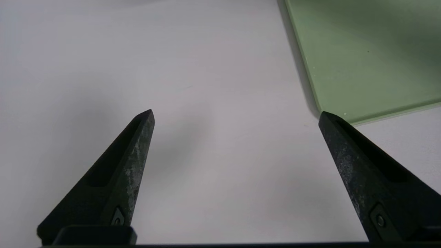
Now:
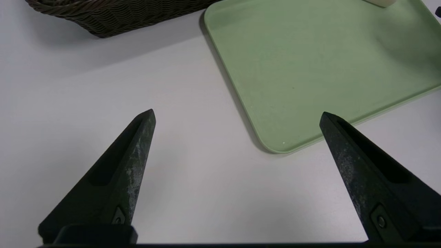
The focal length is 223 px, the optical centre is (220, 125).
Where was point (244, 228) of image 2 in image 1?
[285, 198]
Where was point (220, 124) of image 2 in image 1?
[275, 81]
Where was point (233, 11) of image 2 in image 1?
out of view
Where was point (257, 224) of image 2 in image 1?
[300, 195]
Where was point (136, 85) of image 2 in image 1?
[187, 27]
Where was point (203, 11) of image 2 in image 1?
out of view
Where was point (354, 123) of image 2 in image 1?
[439, 103]
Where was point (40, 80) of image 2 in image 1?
[88, 9]
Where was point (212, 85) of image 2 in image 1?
[271, 36]
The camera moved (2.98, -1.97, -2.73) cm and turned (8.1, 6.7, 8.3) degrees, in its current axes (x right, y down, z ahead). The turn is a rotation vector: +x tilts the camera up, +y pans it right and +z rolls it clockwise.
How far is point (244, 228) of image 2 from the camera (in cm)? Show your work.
In image 1: (285, 198)
Lens distortion: small
Without the rotation = (285, 198) rotated by (-8.1, -6.7, -8.3) degrees = (273, 223)
Parallax in x = 273 - 244 = 29 px
Pixels from centre = 273 - 220 = 53 px
Depth = (focal length * move right - pixels from centre * move ahead) / parallax = (223 * 2.98 - 53 * (-2.73)) / 29 = (664.54 - (-144.69)) / 29 = 809.23 / 29 = 27.9 cm
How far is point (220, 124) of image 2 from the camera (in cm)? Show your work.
In image 1: (275, 81)
Lens distortion: small
Without the rotation = (275, 81) rotated by (-8.1, -6.7, -8.3) degrees = (243, 108)
Parallax in x = 243 - 220 = 23 px
Pixels from centre = 243 - 220 = 23 px
Depth = (focal length * move right - pixels from centre * move ahead) / parallax = (223 * 2.98 - 23 * (-2.73)) / 23 = (664.54 - (-62.79)) / 23 = 727.33 / 23 = 31.6 cm
